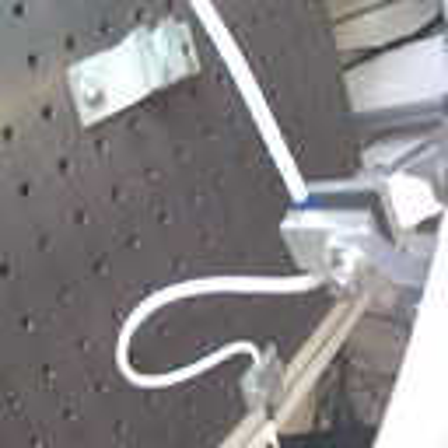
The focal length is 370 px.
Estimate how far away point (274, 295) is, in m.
0.305
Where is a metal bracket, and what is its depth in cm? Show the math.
Pixel: (148, 64)
Opposite edges: (120, 44), (144, 94)
Size in pixels = √((144 − 120)² + (94 − 44)²) = 55 px
Actual size ≈ 3.2 cm
Depth = focal length × actual size / size in pixels = 370 × 3.2 / 55 = 21.5 cm
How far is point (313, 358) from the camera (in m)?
0.346
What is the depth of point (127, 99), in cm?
22.0
